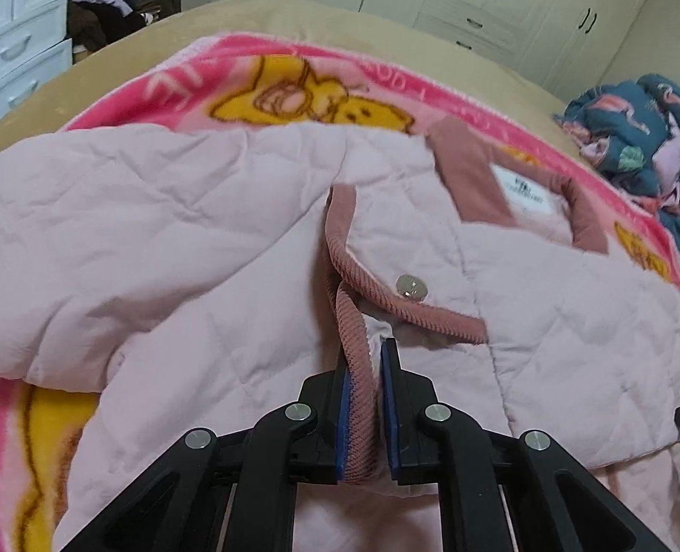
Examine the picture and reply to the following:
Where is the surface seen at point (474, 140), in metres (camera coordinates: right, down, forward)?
(0.126, -0.130, 0.269)

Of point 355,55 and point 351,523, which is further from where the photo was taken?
point 355,55

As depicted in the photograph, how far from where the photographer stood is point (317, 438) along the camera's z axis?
7.2 cm

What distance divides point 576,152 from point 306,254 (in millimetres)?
850

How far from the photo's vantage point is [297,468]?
0.064 meters

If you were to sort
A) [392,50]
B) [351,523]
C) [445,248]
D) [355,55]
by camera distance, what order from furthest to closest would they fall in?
1. [392,50]
2. [355,55]
3. [445,248]
4. [351,523]

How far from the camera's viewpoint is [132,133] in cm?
16.8

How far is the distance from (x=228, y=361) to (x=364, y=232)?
86 millimetres

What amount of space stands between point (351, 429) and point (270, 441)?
3.4 cm

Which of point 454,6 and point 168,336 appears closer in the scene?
point 168,336

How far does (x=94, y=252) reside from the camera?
117mm

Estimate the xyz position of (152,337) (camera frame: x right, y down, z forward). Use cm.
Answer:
(-7.7, 2.5, 11.5)

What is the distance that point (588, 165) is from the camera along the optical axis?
0.594m

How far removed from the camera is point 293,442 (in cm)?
7.1

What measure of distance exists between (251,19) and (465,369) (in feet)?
2.819

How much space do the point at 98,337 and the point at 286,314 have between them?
8.5cm

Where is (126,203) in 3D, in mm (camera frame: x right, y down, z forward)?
(-113, -37, 140)

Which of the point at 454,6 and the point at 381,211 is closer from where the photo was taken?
the point at 381,211

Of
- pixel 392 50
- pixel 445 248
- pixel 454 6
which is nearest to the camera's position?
pixel 445 248

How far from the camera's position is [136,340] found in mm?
113

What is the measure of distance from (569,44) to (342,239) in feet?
9.235

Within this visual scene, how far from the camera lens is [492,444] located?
0.067m

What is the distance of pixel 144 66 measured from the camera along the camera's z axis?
33.6 cm
